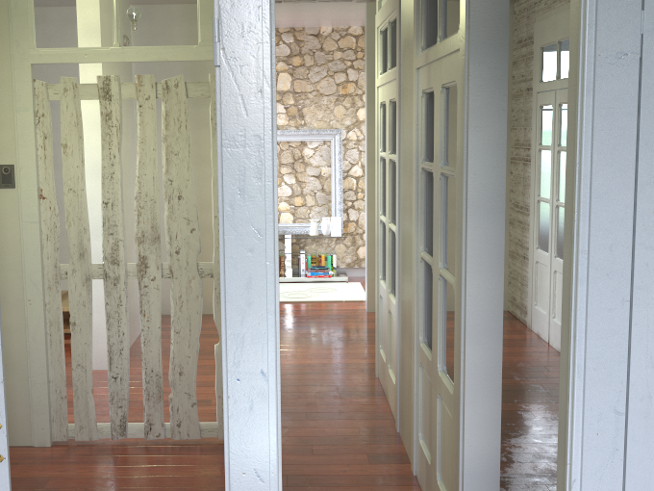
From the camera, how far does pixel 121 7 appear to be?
692 centimetres

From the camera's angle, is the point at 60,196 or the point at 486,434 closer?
the point at 486,434

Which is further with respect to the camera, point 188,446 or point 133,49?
point 188,446

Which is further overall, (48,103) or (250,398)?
(48,103)

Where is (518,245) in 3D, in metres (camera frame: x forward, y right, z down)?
(8.11, 1.79, 0.00)

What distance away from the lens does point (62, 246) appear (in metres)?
8.25

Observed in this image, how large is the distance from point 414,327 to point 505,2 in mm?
1875

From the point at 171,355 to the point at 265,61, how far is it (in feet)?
10.7

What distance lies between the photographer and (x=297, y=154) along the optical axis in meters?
10.3

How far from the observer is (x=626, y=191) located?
1.93 m

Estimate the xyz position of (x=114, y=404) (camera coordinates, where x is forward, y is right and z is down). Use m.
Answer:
(4.88, -1.23, 0.93)

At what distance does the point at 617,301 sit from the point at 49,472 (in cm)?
347

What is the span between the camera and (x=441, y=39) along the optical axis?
367 cm

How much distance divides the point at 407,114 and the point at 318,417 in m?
2.01

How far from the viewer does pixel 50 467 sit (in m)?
4.54

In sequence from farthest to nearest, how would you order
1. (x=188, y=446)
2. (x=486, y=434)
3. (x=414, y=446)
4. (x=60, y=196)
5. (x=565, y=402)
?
(x=60, y=196) → (x=188, y=446) → (x=414, y=446) → (x=486, y=434) → (x=565, y=402)

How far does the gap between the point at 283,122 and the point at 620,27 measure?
8463 mm

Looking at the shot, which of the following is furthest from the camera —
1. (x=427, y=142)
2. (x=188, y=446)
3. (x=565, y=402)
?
(x=188, y=446)

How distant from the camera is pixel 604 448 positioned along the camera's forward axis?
2.01 meters

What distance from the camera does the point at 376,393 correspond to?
588 cm

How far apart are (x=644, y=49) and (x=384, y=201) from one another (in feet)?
13.4

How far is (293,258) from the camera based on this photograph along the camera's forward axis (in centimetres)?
1043

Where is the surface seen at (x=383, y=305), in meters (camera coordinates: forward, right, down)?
(5.98, 0.39, 0.42)
